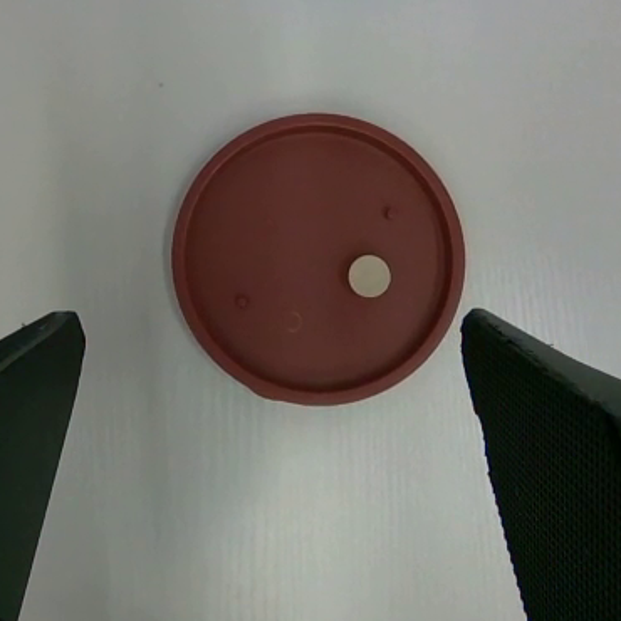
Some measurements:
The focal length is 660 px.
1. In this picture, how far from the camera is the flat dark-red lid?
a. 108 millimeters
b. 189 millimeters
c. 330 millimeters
c
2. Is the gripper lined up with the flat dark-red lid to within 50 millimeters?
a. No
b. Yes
a
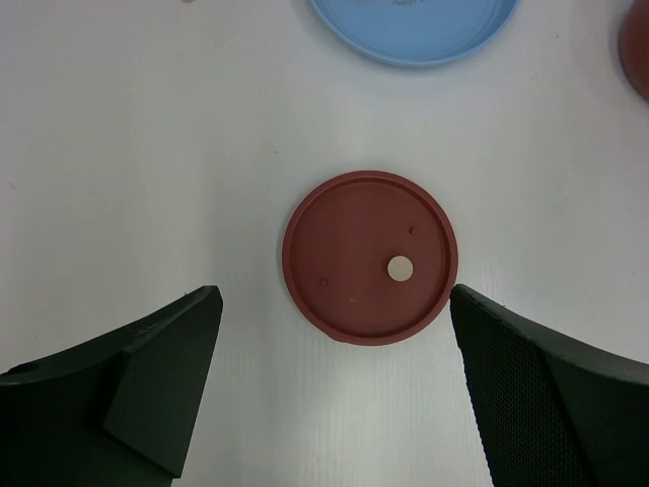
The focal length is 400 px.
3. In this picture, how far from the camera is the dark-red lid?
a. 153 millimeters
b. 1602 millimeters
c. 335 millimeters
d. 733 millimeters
c
